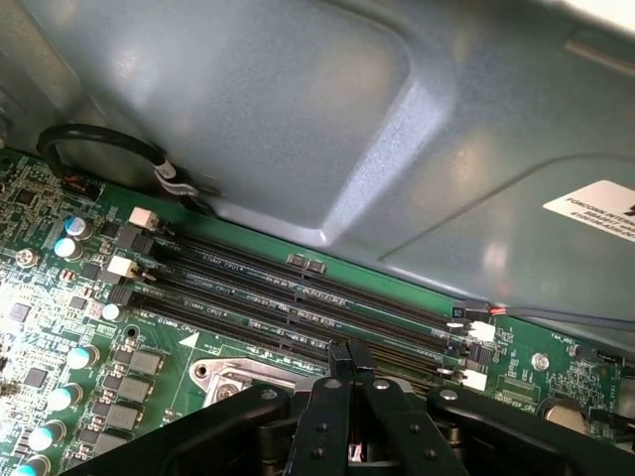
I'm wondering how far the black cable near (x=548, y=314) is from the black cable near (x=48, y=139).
Approximately 0.196 metres.
